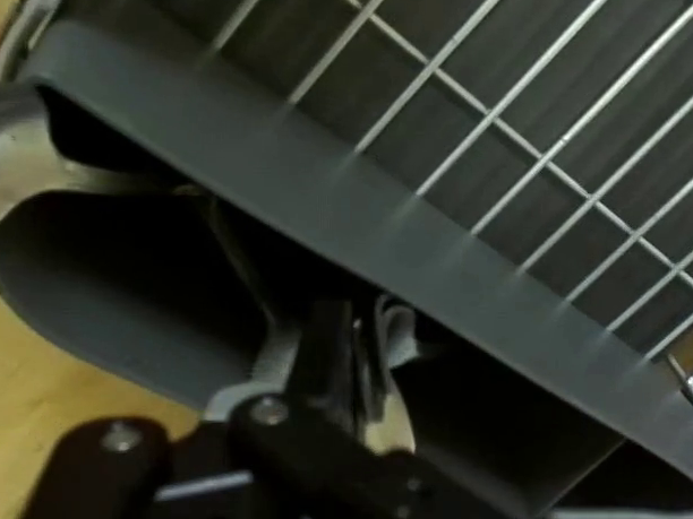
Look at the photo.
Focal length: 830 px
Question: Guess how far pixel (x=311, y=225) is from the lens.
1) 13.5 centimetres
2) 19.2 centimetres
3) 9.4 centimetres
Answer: 2

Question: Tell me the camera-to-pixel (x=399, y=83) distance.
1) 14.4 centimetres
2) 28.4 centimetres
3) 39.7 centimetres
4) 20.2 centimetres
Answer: 2

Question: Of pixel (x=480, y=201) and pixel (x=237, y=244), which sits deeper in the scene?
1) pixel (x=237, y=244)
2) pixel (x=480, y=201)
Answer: 2

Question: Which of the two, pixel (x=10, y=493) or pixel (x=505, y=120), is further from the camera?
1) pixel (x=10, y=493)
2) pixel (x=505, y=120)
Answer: 1

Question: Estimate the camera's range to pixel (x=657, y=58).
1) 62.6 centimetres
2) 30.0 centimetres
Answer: 2

